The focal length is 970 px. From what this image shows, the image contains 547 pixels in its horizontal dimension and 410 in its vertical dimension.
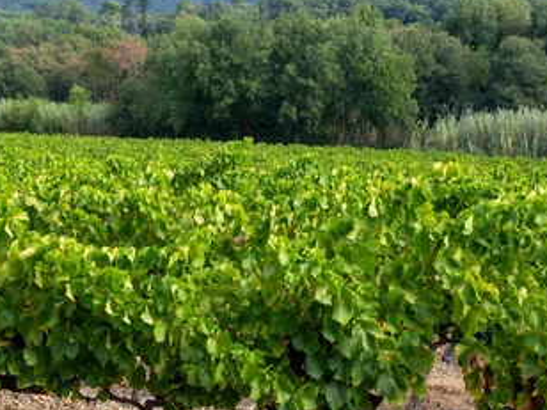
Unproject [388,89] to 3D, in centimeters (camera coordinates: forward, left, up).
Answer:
(4163, -486, 489)

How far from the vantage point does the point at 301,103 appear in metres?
42.4

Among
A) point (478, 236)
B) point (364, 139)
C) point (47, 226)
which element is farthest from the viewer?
point (364, 139)

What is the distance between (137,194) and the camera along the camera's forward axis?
27.8ft

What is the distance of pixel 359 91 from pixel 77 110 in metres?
17.6

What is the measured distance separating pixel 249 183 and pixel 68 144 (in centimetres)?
1987

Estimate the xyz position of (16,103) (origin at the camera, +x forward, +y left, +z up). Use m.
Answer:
(54.93, 14.49, 5.71)

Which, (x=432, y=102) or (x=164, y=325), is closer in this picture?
(x=164, y=325)

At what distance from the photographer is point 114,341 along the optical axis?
5786 mm

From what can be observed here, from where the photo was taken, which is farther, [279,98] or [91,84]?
[91,84]

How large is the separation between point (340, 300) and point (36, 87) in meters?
69.2

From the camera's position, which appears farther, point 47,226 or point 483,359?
point 47,226

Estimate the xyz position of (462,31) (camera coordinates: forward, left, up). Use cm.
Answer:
(5577, -1071, 985)

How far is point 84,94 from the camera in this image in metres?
64.9

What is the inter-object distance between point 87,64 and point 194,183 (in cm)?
6256

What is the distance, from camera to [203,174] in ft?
41.4

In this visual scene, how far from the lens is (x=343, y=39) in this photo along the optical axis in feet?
141

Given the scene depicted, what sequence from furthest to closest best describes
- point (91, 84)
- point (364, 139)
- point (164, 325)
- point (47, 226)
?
point (91, 84) → point (364, 139) → point (47, 226) → point (164, 325)

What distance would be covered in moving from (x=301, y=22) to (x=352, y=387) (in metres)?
40.0

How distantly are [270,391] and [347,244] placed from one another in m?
1.27

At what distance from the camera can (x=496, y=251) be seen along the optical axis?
251 inches

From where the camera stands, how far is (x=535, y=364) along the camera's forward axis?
18.1 ft

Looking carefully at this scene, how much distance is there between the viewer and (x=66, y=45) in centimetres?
7931
